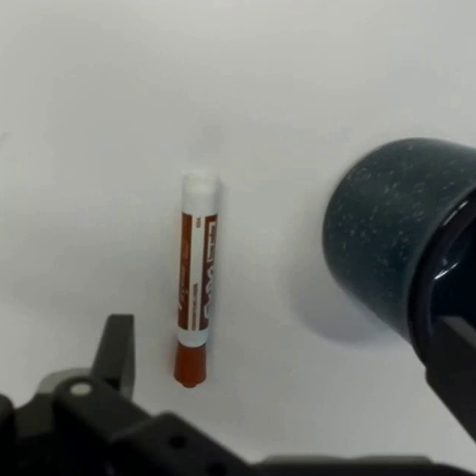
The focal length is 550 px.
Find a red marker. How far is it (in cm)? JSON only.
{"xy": [200, 185], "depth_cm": 27.2}
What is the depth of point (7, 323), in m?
0.287
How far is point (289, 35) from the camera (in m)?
0.259
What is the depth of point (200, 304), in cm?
28.8
